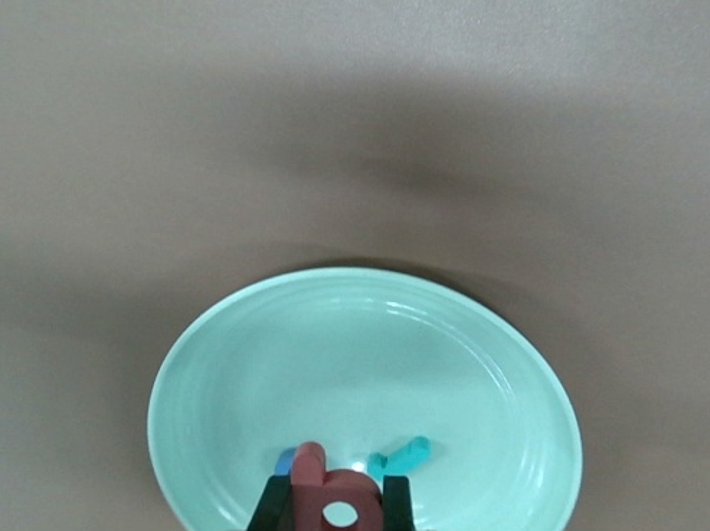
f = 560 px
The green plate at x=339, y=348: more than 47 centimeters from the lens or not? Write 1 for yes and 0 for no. 0
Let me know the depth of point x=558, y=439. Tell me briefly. The z-distance from the camera to point x=558, y=439 is 23.5 centimeters.
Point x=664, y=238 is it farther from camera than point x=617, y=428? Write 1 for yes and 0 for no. 0
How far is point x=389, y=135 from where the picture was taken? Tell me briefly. The depth at point x=389, y=135 is 22.0 centimeters.
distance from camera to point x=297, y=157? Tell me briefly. Point x=297, y=157 lies at roughly 22.8 centimeters from the camera.
